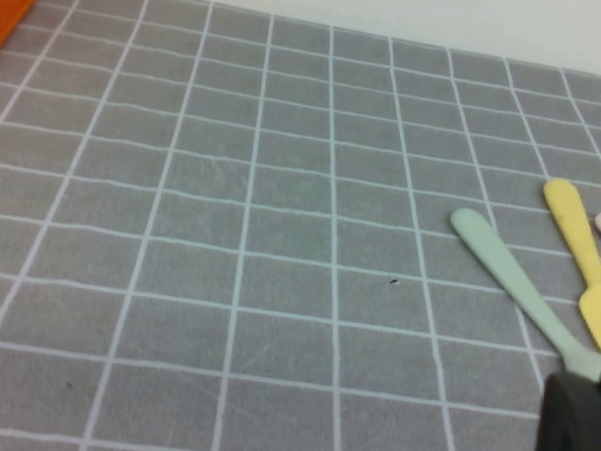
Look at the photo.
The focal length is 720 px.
point [358, 249] z distance from camera	16.3 in.
point [527, 187] vs point [405, 295] nearer camera	Point [405, 295].
depth at point [61, 292]	13.6 in.
